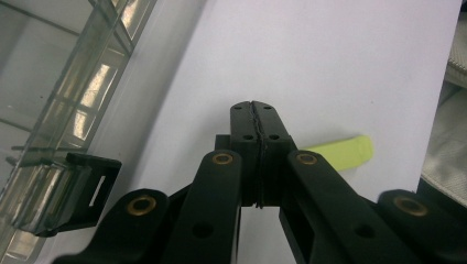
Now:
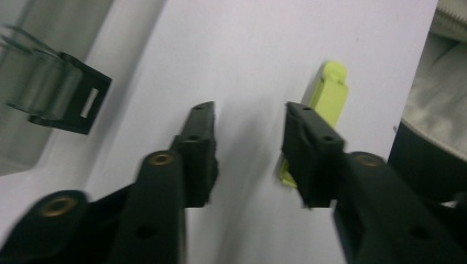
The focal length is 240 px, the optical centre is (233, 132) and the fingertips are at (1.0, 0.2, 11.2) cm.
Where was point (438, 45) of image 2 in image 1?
[445, 90]
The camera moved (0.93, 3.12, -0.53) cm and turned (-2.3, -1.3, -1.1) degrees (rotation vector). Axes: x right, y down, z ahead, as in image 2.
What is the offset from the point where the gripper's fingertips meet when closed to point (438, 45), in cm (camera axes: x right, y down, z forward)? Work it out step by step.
Same point in image 1: (445, 90)
Lens distortion: small
Corrected for the turn = (445, 90) rotated by (2.3, 1.3, 1.1) degrees = (457, 83)
Shift in y = 83 − 45 = 38 px
Pixels from centre = 83 − 132 = -49 px
Depth = (focal length × move down − pixels from centre × move ahead) / shift = (240 × 3.12 − (-49) × (-0.53)) / 38 = (748.8 − 25.97) / 38 = 722.83 / 38 = 19.0 cm
Right of the camera ≈ 16.4 cm
Down from the camera ≈ -6.9 cm
Offset = (right, down, depth) − fingertips = (16.4, -6.9, 19.0) − (1.0, 0.2, 11.2) = (15.4, -7.1, 7.8) cm
Would the fingertips close on that exact spot? no
